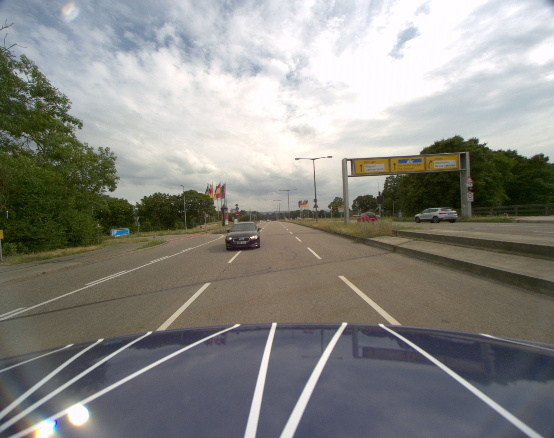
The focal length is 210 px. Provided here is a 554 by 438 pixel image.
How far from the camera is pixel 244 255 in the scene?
950 cm

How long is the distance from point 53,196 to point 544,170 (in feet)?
205

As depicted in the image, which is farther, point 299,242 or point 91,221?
point 91,221

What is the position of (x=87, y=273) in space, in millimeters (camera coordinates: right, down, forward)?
(-7279, 2109, 7900)

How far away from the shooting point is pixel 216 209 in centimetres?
7162

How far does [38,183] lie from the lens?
12324 mm

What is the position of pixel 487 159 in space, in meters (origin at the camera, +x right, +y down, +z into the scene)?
(28.48, -8.05, 28.43)

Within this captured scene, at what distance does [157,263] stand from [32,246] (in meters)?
8.41

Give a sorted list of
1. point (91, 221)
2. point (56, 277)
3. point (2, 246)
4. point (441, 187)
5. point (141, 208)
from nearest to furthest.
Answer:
1. point (56, 277)
2. point (2, 246)
3. point (91, 221)
4. point (441, 187)
5. point (141, 208)

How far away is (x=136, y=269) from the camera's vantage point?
8.10 m

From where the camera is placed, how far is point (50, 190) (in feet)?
42.6

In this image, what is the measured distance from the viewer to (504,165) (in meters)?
31.7

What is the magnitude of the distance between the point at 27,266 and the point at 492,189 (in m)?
51.3

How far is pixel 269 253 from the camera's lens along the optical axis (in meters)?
9.85

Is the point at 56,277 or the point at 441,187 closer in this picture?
the point at 56,277

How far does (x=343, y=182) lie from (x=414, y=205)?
23614 mm

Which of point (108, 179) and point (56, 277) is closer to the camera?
point (56, 277)

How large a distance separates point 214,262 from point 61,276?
566cm

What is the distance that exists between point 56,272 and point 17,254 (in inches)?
241

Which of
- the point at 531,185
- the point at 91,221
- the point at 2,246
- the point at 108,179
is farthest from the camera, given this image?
the point at 531,185

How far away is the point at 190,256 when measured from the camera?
1045cm

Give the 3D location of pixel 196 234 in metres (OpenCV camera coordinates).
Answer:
(-12.92, 2.47, 33.02)

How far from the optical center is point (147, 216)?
5917 centimetres
